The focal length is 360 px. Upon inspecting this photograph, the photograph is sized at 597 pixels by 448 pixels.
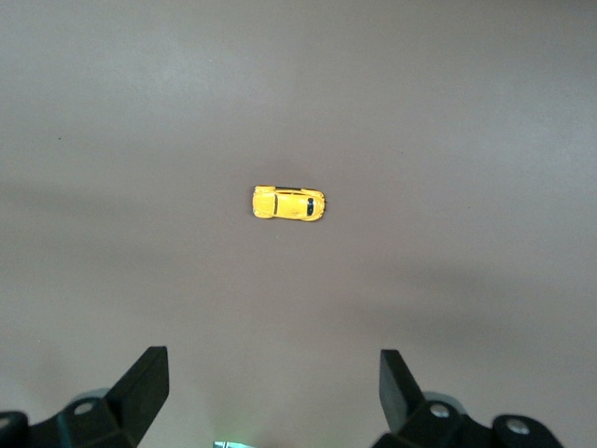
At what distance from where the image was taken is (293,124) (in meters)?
0.53

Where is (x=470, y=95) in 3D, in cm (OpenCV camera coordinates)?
(23.7, -18.2, 50.1)

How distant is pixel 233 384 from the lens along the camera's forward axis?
61.5cm

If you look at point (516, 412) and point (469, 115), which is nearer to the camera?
point (469, 115)

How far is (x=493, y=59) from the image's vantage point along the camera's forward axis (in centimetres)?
49.0

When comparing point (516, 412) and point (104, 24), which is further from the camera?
point (516, 412)

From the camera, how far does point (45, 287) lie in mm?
605

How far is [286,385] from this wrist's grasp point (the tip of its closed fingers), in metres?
0.49

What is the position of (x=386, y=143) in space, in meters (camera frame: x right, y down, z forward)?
(0.124, -0.119, 0.522)

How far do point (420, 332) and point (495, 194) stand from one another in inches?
9.47

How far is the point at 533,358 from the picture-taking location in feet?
1.86

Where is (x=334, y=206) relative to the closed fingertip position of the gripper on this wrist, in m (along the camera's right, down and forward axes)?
(0.061, -0.088, 0.381)

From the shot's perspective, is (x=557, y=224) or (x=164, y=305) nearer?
(x=557, y=224)

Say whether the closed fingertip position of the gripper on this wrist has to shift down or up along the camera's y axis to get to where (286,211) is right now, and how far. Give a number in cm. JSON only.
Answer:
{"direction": "up", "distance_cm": 8.0}

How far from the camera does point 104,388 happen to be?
0.63 meters

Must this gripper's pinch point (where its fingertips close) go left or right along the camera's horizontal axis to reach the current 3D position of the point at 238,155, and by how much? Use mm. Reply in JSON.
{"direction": "left", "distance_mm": 83}

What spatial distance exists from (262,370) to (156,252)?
262 mm

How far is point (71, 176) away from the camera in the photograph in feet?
1.85

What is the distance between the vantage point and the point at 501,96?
498 millimetres

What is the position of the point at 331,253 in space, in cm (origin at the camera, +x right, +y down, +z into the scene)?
(4.7, 4.3, 55.9)

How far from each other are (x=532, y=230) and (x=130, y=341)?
26.27 inches

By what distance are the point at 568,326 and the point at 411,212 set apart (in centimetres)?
30.4

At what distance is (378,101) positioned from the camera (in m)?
0.51

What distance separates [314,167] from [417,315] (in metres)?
0.28

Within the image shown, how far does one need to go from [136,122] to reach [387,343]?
0.52 metres
